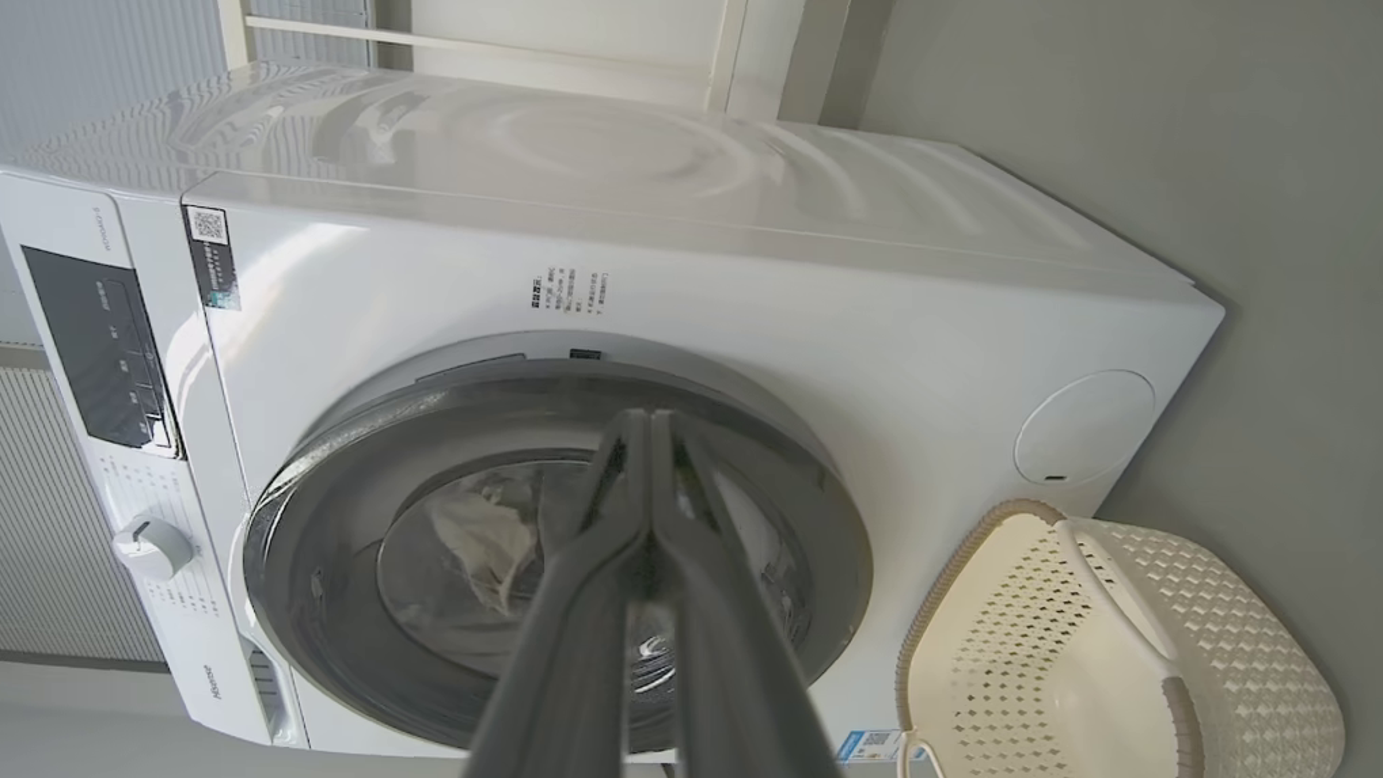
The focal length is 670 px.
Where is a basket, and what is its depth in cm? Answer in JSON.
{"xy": [1110, 687], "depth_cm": 52.9}
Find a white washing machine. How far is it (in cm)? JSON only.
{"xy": [375, 270], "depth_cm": 38.6}
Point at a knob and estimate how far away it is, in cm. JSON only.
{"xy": [151, 549], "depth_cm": 48.8}
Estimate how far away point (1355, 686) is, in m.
0.340
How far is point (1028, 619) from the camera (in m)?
0.538
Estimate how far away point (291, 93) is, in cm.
54.8
